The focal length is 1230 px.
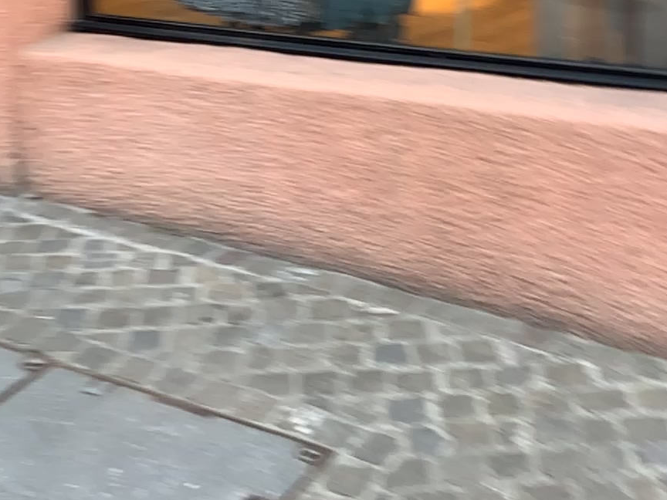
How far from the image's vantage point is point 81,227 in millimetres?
3379

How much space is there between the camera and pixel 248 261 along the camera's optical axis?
3.17 meters

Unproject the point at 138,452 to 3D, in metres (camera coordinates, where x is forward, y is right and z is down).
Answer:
(2.43, -0.37, 0.39)

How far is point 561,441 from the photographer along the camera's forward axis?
2.44 m

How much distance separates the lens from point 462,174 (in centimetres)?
285

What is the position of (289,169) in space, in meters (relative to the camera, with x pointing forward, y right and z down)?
(3.09, -0.11, -0.20)

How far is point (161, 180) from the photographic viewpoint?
331 cm

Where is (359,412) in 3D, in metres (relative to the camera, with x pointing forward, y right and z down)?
(2.53, 0.05, 0.33)

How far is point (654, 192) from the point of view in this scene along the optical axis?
2621mm

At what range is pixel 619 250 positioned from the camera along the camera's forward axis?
2706 millimetres

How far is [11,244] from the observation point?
3269 millimetres

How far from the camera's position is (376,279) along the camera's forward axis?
3053mm
